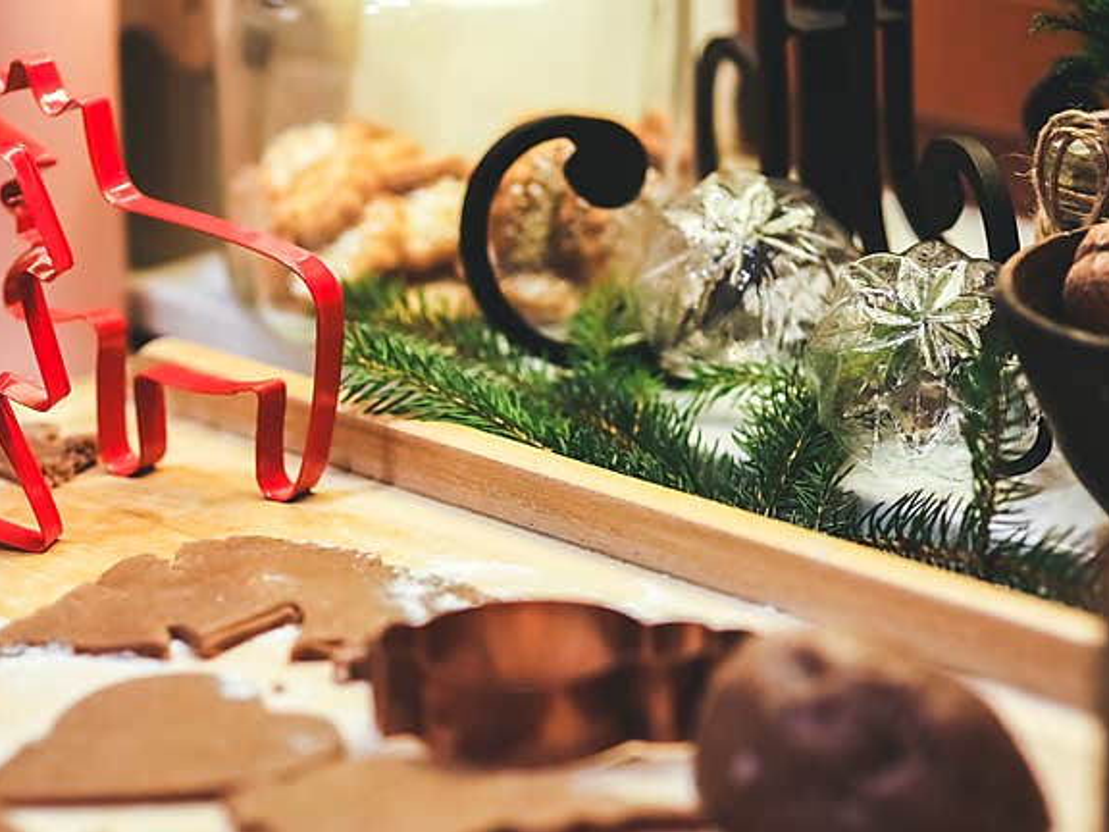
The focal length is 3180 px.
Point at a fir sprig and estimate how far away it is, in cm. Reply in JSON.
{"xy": [674, 443], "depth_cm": 84.9}
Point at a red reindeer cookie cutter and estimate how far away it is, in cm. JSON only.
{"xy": [104, 330], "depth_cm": 86.5}
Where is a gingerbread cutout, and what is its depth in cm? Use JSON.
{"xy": [237, 601], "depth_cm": 78.7}
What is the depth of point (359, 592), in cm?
79.0
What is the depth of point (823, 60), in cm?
92.9
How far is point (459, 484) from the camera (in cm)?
86.6
